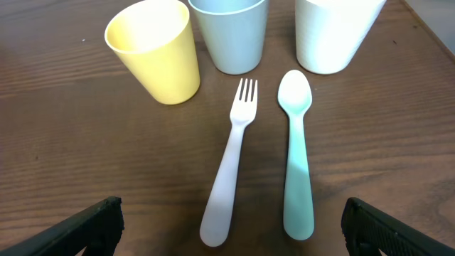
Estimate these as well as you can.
How far in front of the tool tip does the spoon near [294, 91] sit along the gripper's pointing direction, ignoring sideways offset?
Answer: 160 millimetres
If I want the fingers aimed exactly at the spoon, how do I shift them without going forward?
Answer: 68 millimetres to the right, then 2 millimetres up
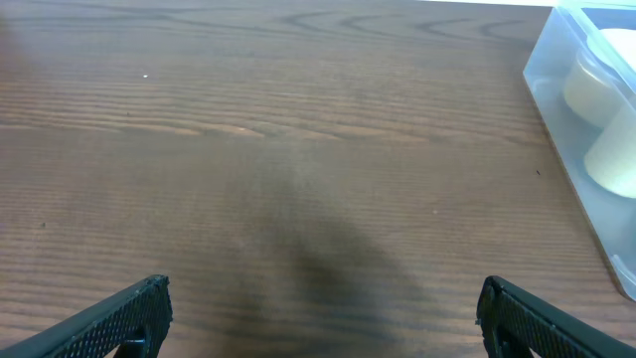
How far in front of the tool tip does the container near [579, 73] sit along the gripper's pointing direction, ignoring sideways offset?
Answer: 225 millimetres
If I want the fingers aimed exactly at the container, how do I shift them without going forward?
Answer: 230 millimetres to the right, then 33 millimetres up
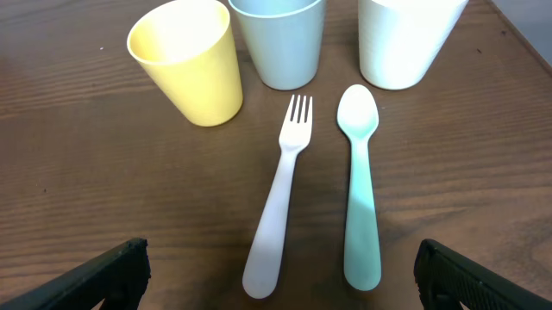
How far in front of the tool tip does the spoon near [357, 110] sit along the gripper's pointing direction, ignoring sideways offset?
Answer: 160 millimetres
If I want the fingers aimed exactly at the spoon, how do I shift them without going forward?
Answer: 68 millimetres to the right, then 2 millimetres up
